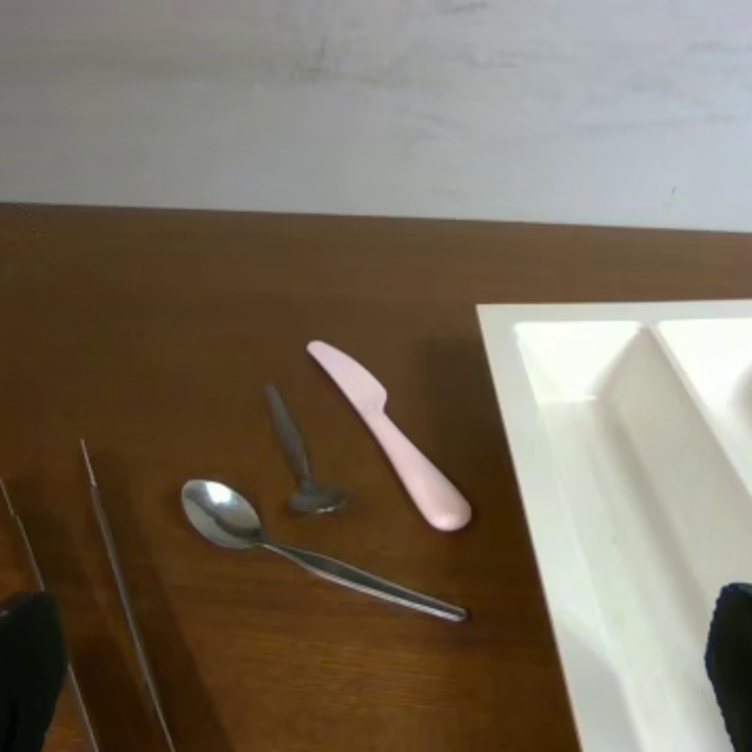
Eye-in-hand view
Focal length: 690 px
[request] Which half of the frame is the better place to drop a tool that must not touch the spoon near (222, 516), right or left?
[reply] right
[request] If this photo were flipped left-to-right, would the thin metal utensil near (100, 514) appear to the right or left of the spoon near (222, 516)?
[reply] right
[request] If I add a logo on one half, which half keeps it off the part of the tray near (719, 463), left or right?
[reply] left
